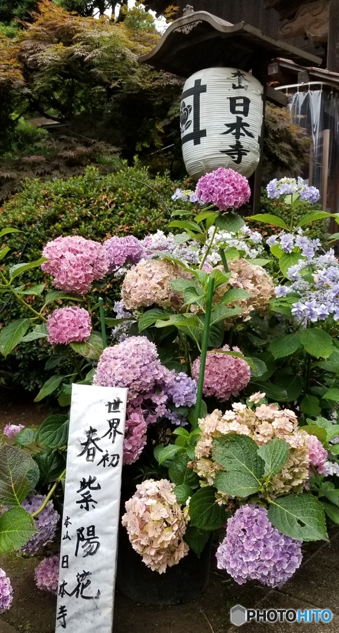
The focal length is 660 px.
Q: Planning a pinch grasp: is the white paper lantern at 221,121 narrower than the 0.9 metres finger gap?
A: Yes.
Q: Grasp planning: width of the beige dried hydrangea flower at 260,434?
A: 0.24 metres.
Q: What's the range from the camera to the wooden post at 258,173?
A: 3.85 metres.
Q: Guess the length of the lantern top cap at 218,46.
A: 0.97 metres.
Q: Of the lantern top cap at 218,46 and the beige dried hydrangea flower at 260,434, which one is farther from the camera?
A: The lantern top cap.
